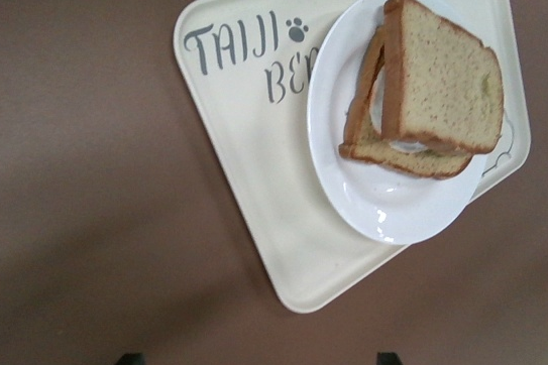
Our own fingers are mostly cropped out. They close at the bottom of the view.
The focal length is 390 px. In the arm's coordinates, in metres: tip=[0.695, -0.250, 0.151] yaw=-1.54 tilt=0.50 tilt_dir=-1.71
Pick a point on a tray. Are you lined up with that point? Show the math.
Tray: pixel (246, 42)
Going straight down, the gripper lands at: (176, 264)
Gap right in the image ≈ 0.066 m
Gap up in the image ≈ 0.170 m
Image right, in the arm's axes = (cos(yaw), sin(yaw)) = (cos(-1.54), sin(-1.54)) = (0.031, -1.000)
Image up, in the arm's axes = (-sin(yaw), cos(yaw)) = (1.000, 0.031)
Move = gap right × image right + gap up × image up = 0.066 × (0.031, -1.000) + 0.170 × (1.000, 0.031) = (0.172, -0.061) m
Target = tip + move = (0.695, -0.250) + (0.172, -0.061) = (0.867, -0.311) m
Distance to move = √(0.172² + (-0.061)²) = 0.182 m
Lined up (within 0.02 m)? 0.182 ≥ 0.02, so no
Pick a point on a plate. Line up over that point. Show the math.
Plate: pixel (395, 208)
Going straight down, the gripper lands at: (176, 264)
Gap right in the image ≈ 0.216 m
Gap up in the image ≈ 0.025 m
Image right, in the arm's axes = (cos(yaw), sin(yaw)) = (cos(-1.54), sin(-1.54)) = (0.031, -1.000)
Image up, in the arm's axes = (-sin(yaw), cos(yaw)) = (1.000, 0.031)
Move = gap right × image right + gap up × image up = 0.216 × (0.031, -1.000) + 0.025 × (1.000, 0.031) = (0.032, -0.215) m
Target = tip + move = (0.695, -0.250) + (0.032, -0.215) = (0.727, -0.465) m
Distance to move = √(0.032² + (-0.215)²) = 0.217 m
Already lined up (within 0.02 m)? 0.217 ≥ 0.02, so no
